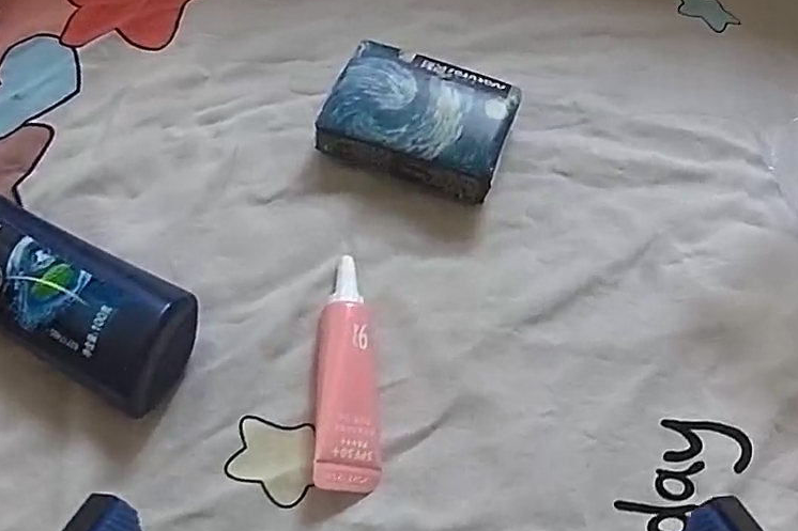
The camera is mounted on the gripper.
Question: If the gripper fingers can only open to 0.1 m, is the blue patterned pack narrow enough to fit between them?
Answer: yes

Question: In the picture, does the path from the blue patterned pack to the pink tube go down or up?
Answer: down

